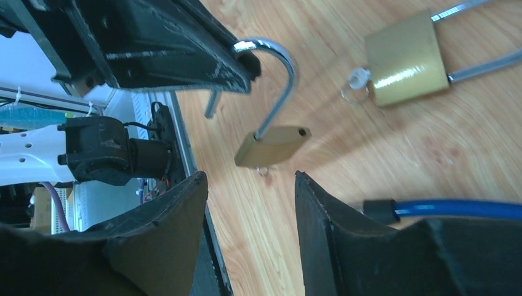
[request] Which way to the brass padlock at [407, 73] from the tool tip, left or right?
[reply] right
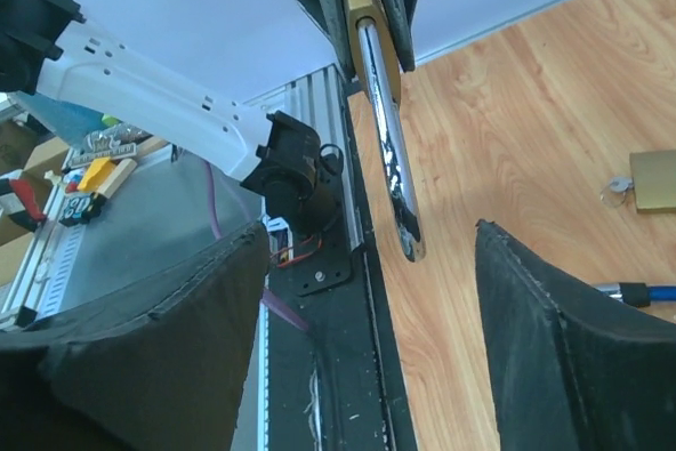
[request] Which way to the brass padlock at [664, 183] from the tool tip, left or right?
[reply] right
